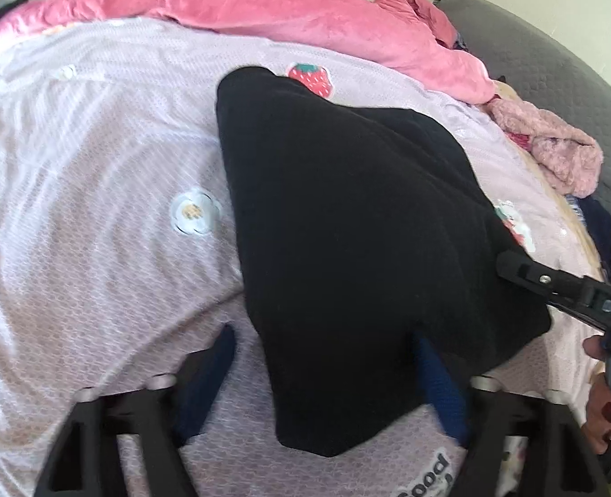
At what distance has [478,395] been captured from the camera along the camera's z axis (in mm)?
62

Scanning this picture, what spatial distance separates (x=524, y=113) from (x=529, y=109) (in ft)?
0.24

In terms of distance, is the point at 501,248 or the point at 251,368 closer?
the point at 251,368

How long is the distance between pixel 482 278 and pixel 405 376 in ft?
0.28

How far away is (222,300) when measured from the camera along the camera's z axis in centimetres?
13.9

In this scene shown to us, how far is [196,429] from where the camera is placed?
0.220 ft

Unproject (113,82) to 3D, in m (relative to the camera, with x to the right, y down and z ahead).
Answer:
(-0.197, -0.169, 0.193)

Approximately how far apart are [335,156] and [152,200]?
11.7 cm

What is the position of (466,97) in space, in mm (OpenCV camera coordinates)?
(369, -360, 500)

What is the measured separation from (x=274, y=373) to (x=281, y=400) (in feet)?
0.04

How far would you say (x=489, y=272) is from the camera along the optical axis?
0.15 metres

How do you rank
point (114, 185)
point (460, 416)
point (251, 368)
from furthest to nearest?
1. point (114, 185)
2. point (251, 368)
3. point (460, 416)

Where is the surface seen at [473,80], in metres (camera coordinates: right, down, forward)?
(0.407, -0.425, 0.504)

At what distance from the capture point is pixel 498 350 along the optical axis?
0.452ft

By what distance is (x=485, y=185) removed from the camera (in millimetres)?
320

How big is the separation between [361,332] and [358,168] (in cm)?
7.7

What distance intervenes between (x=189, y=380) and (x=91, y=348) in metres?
0.07

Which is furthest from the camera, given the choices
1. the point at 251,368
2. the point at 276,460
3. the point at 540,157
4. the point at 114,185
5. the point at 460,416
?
the point at 540,157

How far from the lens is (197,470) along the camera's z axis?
0.275 feet

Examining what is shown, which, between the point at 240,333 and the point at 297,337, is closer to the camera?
the point at 297,337

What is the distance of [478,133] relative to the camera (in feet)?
1.44

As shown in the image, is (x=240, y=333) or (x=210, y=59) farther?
(x=210, y=59)

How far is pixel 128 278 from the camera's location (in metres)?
0.13
